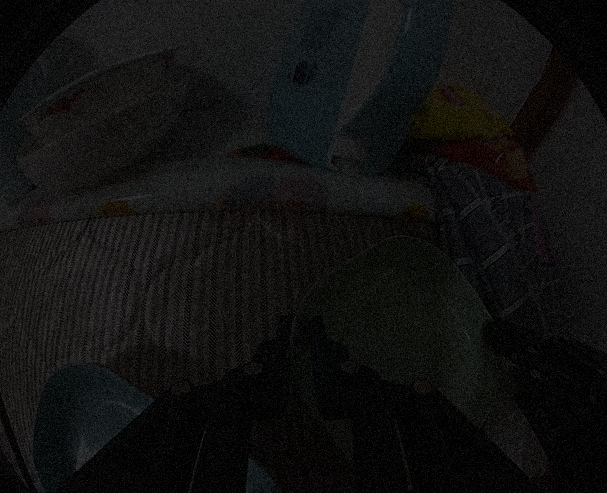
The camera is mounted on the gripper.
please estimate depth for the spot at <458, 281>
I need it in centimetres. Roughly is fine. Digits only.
15
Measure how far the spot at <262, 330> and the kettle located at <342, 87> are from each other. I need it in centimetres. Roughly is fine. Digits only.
17
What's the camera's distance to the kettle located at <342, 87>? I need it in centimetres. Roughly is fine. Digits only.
13
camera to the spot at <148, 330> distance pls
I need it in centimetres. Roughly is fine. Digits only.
12
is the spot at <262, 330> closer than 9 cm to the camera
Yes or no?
no
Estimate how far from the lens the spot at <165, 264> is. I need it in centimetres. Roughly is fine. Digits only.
14
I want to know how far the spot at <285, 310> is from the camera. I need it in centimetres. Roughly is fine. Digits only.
14
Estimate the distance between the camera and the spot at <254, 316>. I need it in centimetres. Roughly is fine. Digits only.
14
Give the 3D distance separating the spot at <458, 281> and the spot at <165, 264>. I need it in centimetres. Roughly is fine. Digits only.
21
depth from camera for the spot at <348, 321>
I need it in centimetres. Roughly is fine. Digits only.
14
